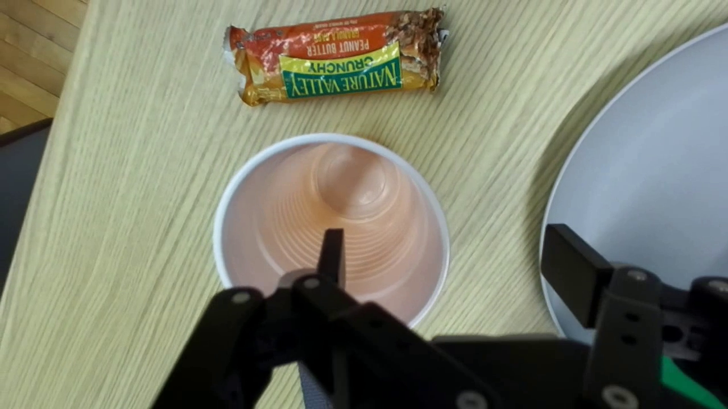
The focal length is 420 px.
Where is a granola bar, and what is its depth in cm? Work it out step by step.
Location: (341, 57)
Edge pixels: (235, 67), (440, 48)
Apparent size = √((440 - 235)² + (67 - 48)²) = 206 px
Actual size ≈ 11.8 cm
Distance from the camera = focal length × actual size / apparent size = 420 × 11.8 / 206 = 24.1 cm
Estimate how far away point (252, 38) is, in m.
0.237
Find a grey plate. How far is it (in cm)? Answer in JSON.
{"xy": [642, 187], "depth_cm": 26.2}
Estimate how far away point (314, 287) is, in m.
0.117
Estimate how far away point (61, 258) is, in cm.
31.1
